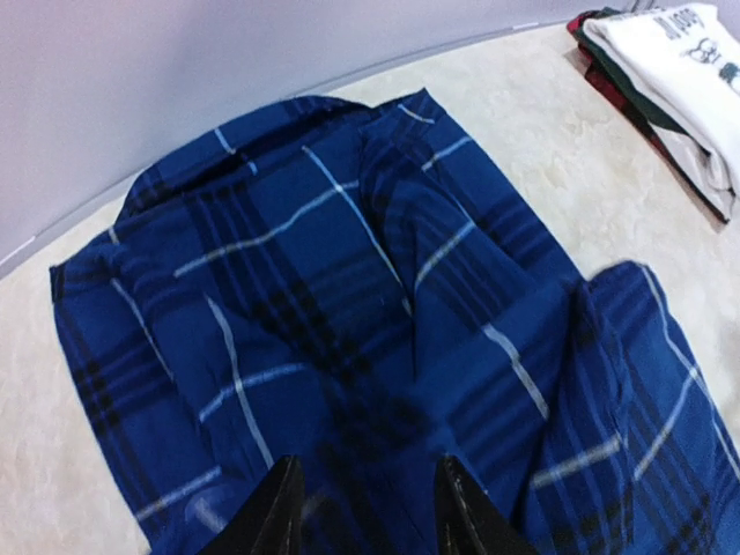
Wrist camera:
<question>Lateral offset direction of the plaid cloth at (x=327, y=286) relative to the TCP: left or right? Reply in plain English.</question>
<answer>To bring the tool in line with the plaid cloth at (x=327, y=286), nudge it left.</answer>
<question>How far must the jaws travel forward to reach the level of the plaid cloth at (x=327, y=286)? Reply in plain English.</question>
<answer>The axial distance from the jaws to the plaid cloth at (x=327, y=286) is 4.0 inches.</answer>
